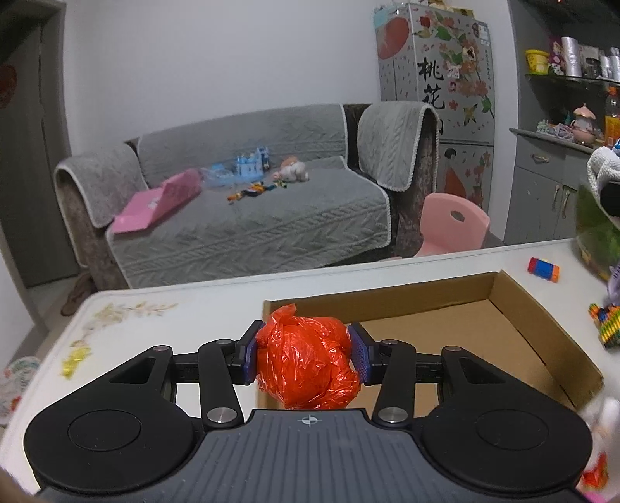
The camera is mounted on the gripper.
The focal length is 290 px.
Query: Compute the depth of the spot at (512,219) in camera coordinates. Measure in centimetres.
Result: 119
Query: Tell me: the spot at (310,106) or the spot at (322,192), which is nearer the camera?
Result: spot at (322,192)
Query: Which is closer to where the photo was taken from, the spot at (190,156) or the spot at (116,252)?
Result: spot at (116,252)
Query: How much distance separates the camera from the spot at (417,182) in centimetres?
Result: 105
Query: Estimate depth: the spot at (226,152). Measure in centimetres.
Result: 141
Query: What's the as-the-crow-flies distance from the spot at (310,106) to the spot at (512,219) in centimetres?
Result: 122
